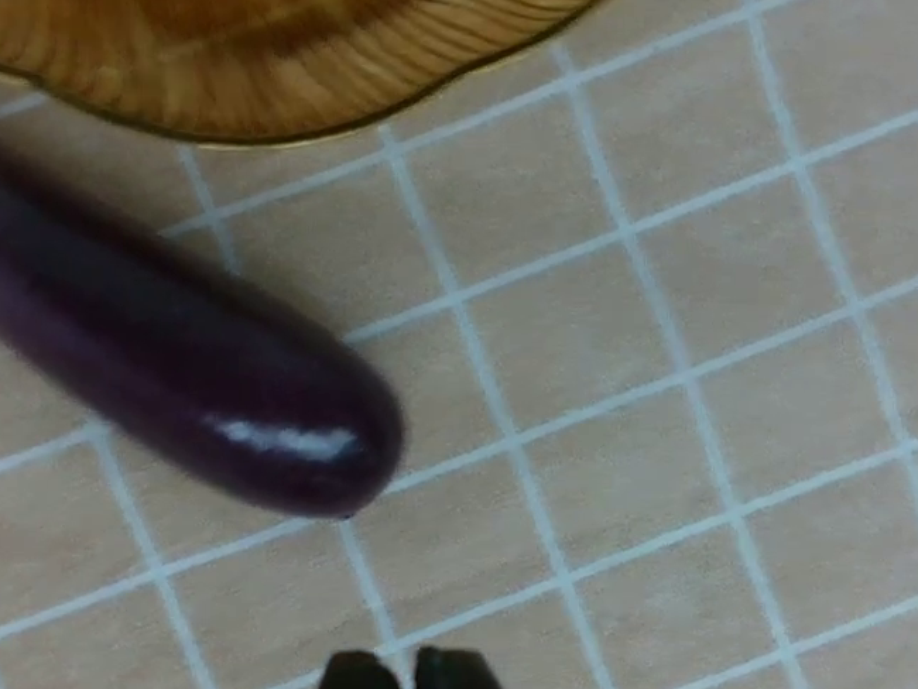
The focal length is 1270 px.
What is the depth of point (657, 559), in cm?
32.9
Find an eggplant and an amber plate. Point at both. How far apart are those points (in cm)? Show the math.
Eggplant: at (188, 357), depth ~ 27.3 cm
Amber plate: at (213, 40), depth ~ 29.7 cm
Gap across the image ~ 7.5 cm
Depth gap = 29.7 - 27.3 = 2.4 cm
Distance = sqrt(gap across the image**2 + depth gap**2) = sqrt(7.5**2 + 2.4**2) = 7.9 cm
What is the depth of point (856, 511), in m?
0.334
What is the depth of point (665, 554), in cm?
32.9
